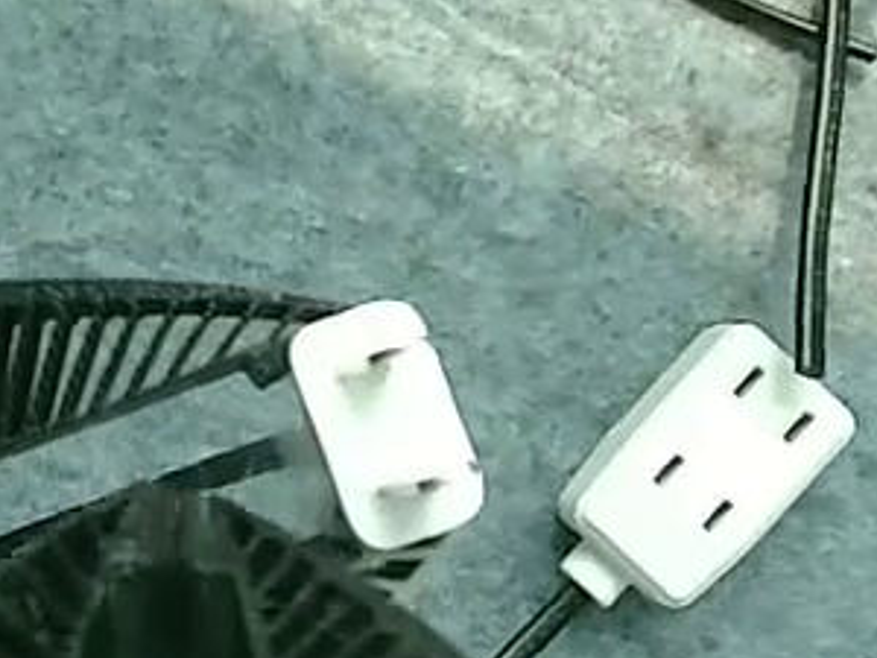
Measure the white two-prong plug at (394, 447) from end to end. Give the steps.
Actual span ≈ 2.6 cm
Opposite edges: (345, 310), (427, 539)
Span in pixels = √((427 - 345)² + (539 - 310)²) = 243 px
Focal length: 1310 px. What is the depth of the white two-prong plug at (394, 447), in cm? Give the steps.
Distance = focal length · actual span / span in pixels = 1310 · 2.6 / 243 = 14.0 cm
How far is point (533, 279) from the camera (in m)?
0.258
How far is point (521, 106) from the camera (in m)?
0.258
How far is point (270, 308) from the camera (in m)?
0.152
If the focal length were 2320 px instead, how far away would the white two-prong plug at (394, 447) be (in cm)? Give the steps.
Distance = focal length · actual span / span in pixels = 2320 · 2.6 / 243 = 24.8 cm
